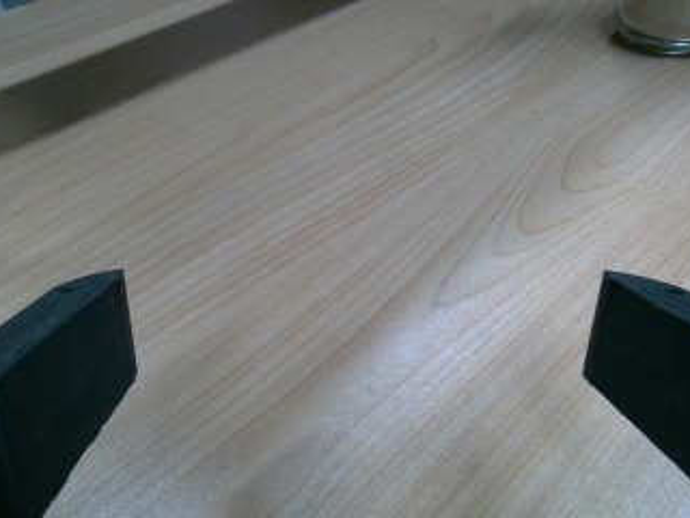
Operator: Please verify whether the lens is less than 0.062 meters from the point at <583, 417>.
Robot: No.
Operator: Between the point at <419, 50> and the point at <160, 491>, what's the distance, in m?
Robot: 0.230
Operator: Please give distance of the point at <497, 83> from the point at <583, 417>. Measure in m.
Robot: 0.160
